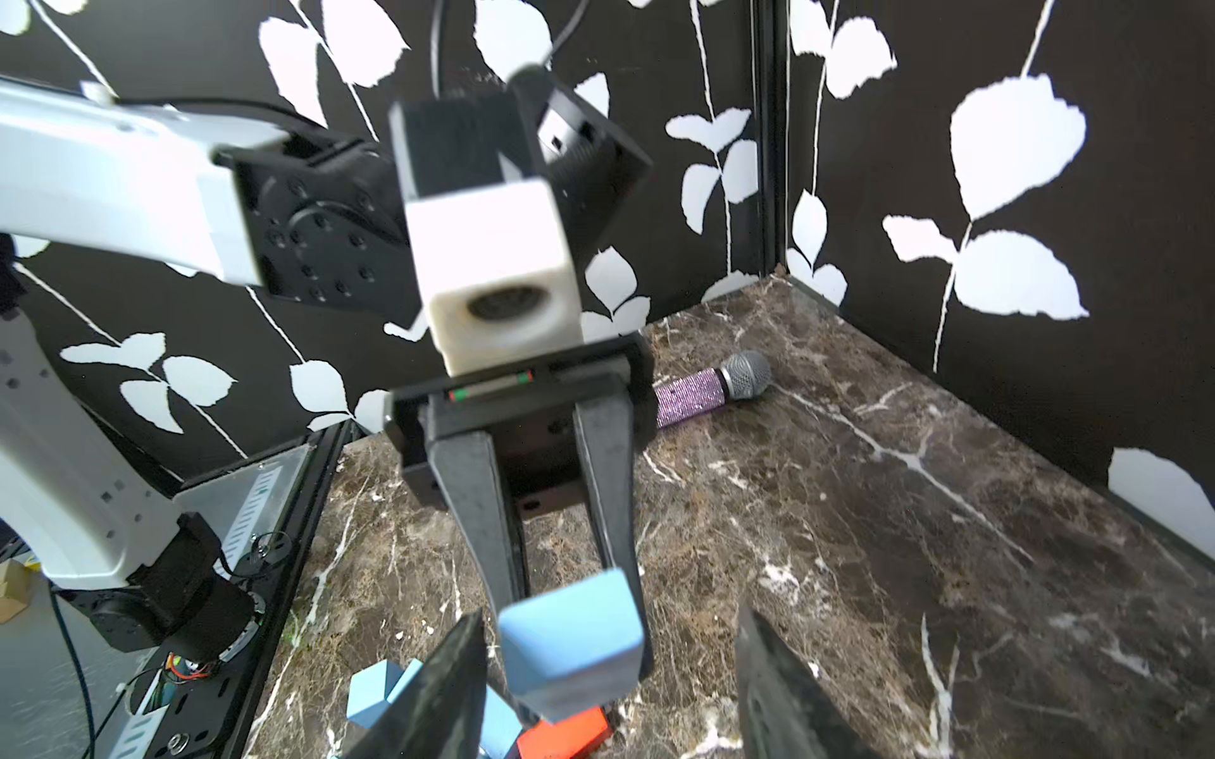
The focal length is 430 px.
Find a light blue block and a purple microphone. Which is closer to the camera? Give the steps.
Light blue block: pixel (571, 634), depth ≈ 8.8 cm
Purple microphone: pixel (690, 396), depth ≈ 46.2 cm
Comparison: 8.8 < 46.2
Closer to the camera: light blue block
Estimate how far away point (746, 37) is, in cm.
53.7
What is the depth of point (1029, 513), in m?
0.32
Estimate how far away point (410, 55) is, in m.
0.47
